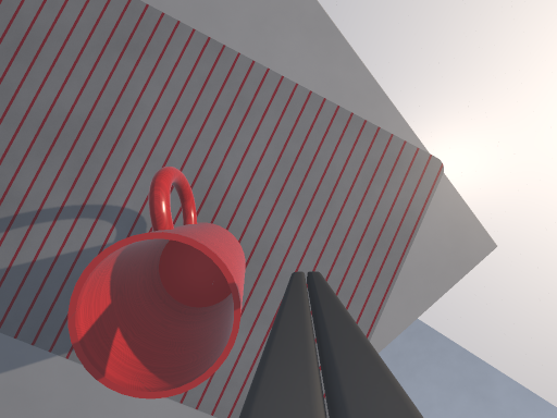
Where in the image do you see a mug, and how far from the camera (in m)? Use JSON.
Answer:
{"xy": [160, 300], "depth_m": 0.196}

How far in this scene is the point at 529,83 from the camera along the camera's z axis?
3.476ft

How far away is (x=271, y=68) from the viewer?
0.229 m

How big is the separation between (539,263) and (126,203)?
1.453 metres

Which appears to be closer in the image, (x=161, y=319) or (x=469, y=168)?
(x=161, y=319)

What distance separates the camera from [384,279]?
9.36 inches

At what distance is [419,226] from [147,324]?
23.1 cm

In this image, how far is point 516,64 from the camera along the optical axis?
1.054 m

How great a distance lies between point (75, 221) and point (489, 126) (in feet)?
4.372

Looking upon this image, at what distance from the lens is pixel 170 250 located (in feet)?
0.704

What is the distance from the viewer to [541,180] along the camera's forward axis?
1.060m

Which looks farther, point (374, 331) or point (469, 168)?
point (469, 168)

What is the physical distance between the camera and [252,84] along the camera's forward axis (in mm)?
227

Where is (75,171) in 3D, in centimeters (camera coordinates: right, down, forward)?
(-16.2, -3.0, 21.2)

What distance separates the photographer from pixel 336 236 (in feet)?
0.766

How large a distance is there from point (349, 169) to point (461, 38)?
1.205 m

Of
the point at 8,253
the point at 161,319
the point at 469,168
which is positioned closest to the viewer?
the point at 161,319

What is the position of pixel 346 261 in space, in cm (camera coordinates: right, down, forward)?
(6.0, 4.7, 23.4)
